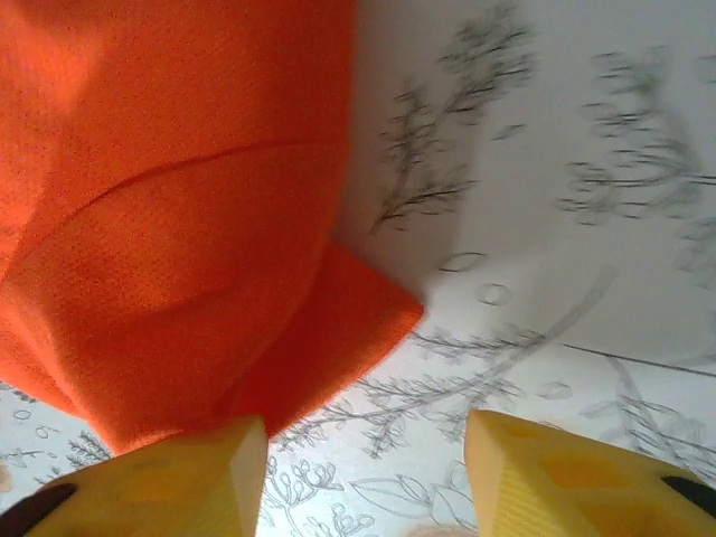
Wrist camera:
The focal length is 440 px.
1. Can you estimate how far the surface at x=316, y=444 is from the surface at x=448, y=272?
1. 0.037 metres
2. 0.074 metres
2
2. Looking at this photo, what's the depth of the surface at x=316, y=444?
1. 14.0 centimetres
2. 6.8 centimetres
1
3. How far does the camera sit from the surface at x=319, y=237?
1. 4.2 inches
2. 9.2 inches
1
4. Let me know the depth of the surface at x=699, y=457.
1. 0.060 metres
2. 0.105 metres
2
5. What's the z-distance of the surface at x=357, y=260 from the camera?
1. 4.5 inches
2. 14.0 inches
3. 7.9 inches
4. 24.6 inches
1
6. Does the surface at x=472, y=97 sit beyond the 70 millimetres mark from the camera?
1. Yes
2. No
1
